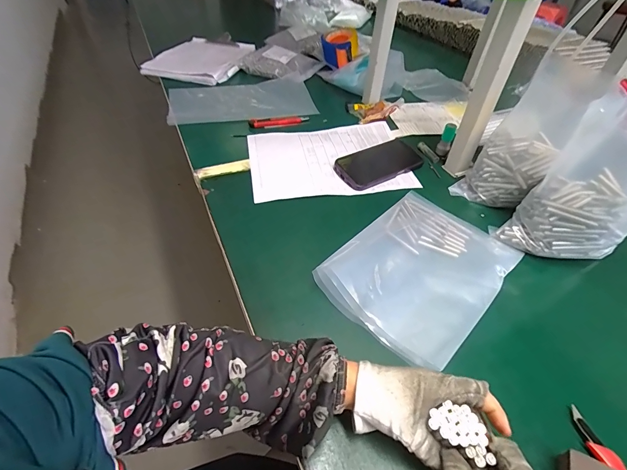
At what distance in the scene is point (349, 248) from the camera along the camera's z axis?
452mm

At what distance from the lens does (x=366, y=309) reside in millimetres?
400

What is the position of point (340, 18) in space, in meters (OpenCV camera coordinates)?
(0.115, -0.933, 1.451)

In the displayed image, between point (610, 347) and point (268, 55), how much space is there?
3.214 ft

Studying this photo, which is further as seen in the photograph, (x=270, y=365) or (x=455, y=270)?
(x=455, y=270)

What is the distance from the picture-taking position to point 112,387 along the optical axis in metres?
0.237

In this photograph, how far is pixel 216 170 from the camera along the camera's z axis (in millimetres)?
606

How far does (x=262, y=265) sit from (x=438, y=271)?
316mm

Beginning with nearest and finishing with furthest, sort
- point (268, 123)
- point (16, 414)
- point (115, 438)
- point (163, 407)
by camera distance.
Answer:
point (16, 414), point (115, 438), point (163, 407), point (268, 123)

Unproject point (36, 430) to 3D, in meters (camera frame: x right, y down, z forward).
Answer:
(-0.158, 0.111, 0.191)

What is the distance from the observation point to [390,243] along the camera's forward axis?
0.480m

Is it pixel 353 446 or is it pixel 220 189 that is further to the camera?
pixel 220 189

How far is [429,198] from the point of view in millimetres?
587

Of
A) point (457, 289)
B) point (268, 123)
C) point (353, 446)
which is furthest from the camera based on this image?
point (268, 123)

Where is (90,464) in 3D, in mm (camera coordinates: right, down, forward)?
(-146, 151, 220)

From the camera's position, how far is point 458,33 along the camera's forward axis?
119.2 centimetres

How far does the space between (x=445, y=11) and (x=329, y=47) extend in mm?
693

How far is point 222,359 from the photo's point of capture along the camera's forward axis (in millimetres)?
294

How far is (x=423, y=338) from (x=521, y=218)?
258 mm

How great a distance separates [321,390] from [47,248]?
1904mm

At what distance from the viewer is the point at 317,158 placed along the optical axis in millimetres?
635

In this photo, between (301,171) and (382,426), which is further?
(301,171)

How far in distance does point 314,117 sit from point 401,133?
0.198 meters
